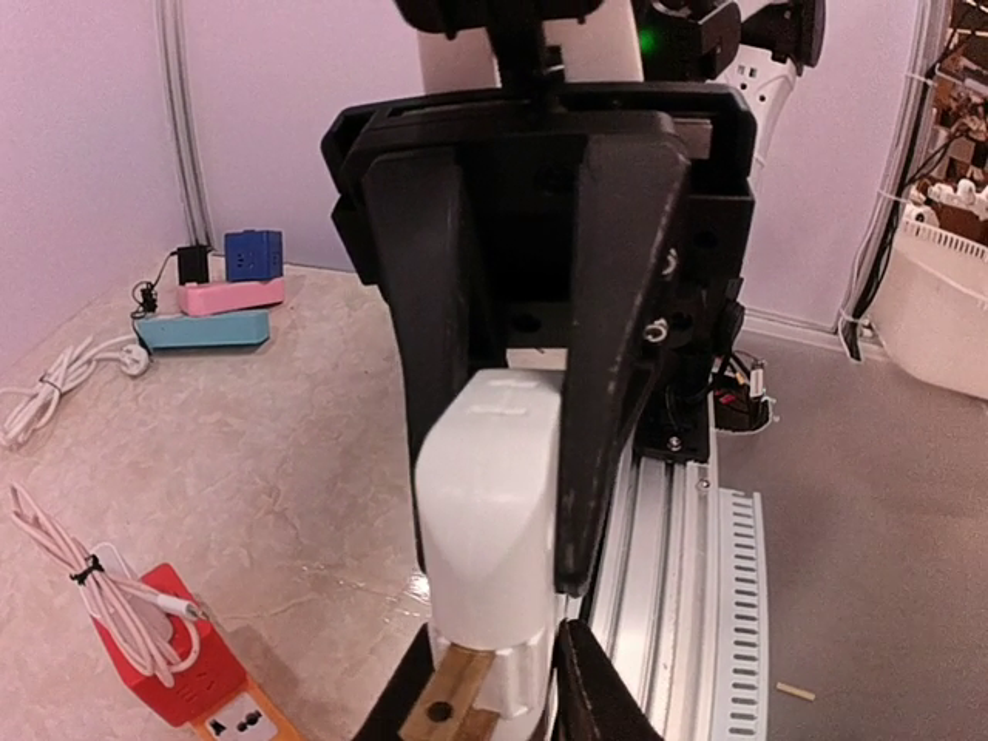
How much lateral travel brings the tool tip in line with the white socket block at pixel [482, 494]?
Left: 0.3 cm

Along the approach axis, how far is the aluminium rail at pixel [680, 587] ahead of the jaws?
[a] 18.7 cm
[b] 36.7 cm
[a]

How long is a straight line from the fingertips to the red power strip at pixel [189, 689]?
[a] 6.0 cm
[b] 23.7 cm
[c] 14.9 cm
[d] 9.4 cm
[b]

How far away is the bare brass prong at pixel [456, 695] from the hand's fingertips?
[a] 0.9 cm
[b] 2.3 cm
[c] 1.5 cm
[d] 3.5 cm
[d]

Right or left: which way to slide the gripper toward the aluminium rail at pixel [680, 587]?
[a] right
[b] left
[a]

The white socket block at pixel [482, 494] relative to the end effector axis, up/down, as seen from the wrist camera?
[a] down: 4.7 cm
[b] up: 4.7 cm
[b]

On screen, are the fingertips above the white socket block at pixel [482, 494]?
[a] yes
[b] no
[b]

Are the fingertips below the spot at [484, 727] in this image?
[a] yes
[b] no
[b]

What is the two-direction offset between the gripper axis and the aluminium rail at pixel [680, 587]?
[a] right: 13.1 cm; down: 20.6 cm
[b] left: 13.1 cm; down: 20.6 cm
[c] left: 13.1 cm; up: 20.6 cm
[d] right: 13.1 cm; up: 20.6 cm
[a]

